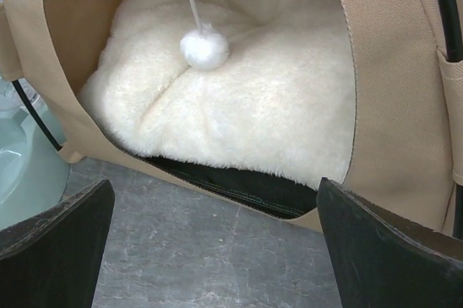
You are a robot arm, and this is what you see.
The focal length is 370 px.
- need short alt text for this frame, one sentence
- A gripper reaches toward a tan fabric enclosure with a fluffy cream cushion and a dangling white ball.
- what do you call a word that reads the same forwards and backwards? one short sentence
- It's called a palindrome.
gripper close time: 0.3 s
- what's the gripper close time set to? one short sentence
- The gripper close time is 0.3 s.
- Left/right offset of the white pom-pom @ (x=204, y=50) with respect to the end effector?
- 9 mm to the left
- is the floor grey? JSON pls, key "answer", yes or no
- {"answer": "yes"}
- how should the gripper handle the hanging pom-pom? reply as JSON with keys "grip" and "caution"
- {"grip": "close gently around the ball", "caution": "it hangs from a string, so don't yank it"}
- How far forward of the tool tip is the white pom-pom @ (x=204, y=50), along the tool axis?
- about 162 mm
